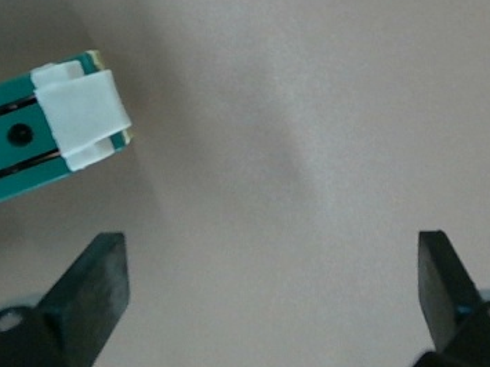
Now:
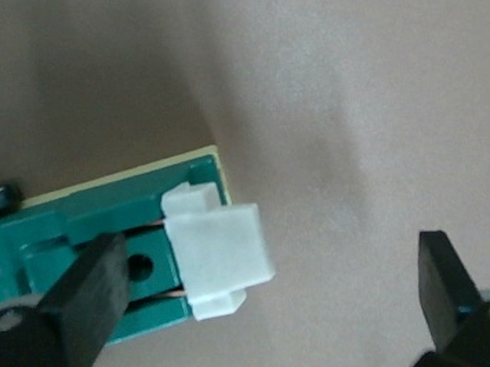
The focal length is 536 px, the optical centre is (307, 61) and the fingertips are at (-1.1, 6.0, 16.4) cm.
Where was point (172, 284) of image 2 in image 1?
[51, 146]
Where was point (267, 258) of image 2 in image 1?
[122, 111]
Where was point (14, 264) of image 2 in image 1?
out of view
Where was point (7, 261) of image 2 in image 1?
out of view
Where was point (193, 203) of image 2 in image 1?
[57, 74]
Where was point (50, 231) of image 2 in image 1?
out of view
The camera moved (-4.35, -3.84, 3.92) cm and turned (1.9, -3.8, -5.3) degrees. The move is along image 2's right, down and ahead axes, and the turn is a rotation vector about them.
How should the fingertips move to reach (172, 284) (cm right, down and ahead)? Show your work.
In image 1: (51, 146)
Lens distortion: small
Corrected for the turn = (51, 146) rotated by (-1.9, 3.8, 5.3) degrees = (85, 140)
Shift in y = 140 - 284 = -144 px
Pixels from centre = 140 - 61 = 79 px
Depth = (focal length × move down - pixels from centre × move ahead) / shift = (536 × (-3.84) - 79 × 3.92) / (-144) = (-2058.24 - 309.68) / (-144) = -2367.92 / (-144) = 16.4 cm
Right of the camera = (x - centre x) × depth / focal length = (172 - 307) × 16.4 / 536 = -4.1 cm
Down from the camera = (y - centre y) × depth / focal length = (284 - 61) × 16.4 / 536 = 6.8 cm
Offset = (right, down, depth) - fingertips = (-4.1, 6.8, 16.4) - (-1.1, 6.0, 16.4) = (-3.0, 0.8, 0.0) cm
Would closing now pinch that exact spot? maybe
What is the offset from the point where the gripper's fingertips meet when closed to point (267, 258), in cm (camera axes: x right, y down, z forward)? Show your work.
In image 1: (122, 111)
Lens distortion: small
Corrected for the turn = (122, 111) rotated by (-1.9, 3.8, 5.3) degrees = (156, 112)
Shift in y = 112 - 258 = -146 px
Pixels from centre = 112 - 61 = 51 px
Depth = (focal length × move down - pixels from centre × move ahead) / shift = (536 × (-3.84) - 51 × 3.92) / (-146) = (-2058.24 - 199.92) / (-146) = -2258.16 / (-146) = 15.5 cm
Right of the camera = (x - centre x) × depth / focal length = (267 - 307) × 15.5 / 536 = -1.2 cm
Down from the camera = (y - centre y) × depth / focal length = (258 - 61) × 15.5 / 536 = 5.7 cm
Offset = (right, down, depth) - fingertips = (-1.2, 5.7, 15.5) - (-1.1, 6.0, 16.4) = (-0.1, -0.3, -0.9) cm
Would closing now pinch that exact spot? yes
